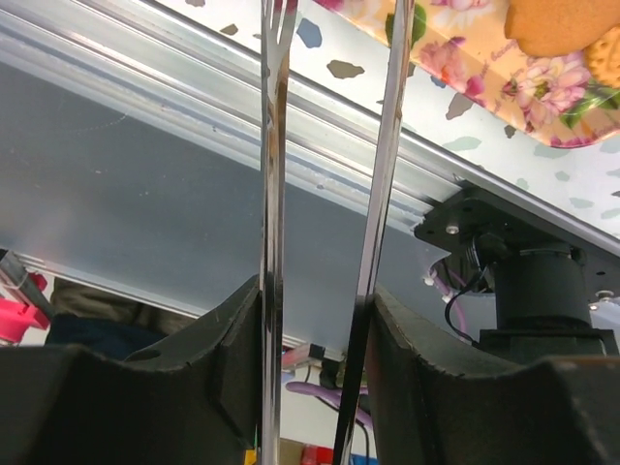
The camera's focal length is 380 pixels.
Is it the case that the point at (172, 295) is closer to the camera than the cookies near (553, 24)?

no

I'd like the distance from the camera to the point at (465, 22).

Relative to the camera, the point at (465, 22) sits at a depth of 0.168 meters.

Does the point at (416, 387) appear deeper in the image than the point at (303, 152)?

no

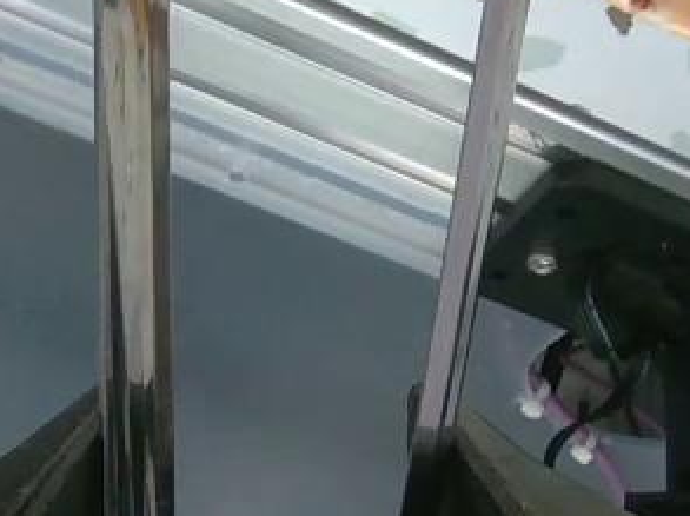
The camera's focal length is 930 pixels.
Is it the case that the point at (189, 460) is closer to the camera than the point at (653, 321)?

no

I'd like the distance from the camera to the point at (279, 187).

Relative to the camera, the point at (279, 187) sits at a depth of 0.316 meters.

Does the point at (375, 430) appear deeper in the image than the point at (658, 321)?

yes

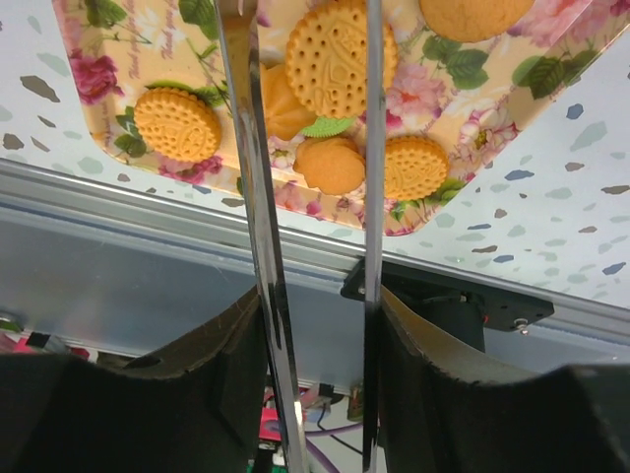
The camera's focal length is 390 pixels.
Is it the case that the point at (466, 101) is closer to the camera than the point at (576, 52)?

no

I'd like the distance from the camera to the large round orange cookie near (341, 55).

Relative to the camera, the large round orange cookie near (341, 55) sits at a depth of 0.158 meters.

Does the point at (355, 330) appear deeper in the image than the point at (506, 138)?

yes

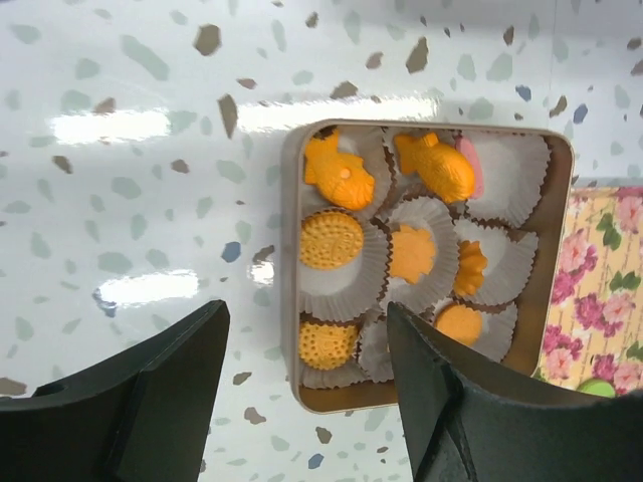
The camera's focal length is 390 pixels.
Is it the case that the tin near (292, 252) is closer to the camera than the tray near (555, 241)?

yes

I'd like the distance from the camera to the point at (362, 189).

Relative to the camera, the point at (362, 189) sits at a depth of 0.256 meters.

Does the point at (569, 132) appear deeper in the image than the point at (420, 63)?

yes

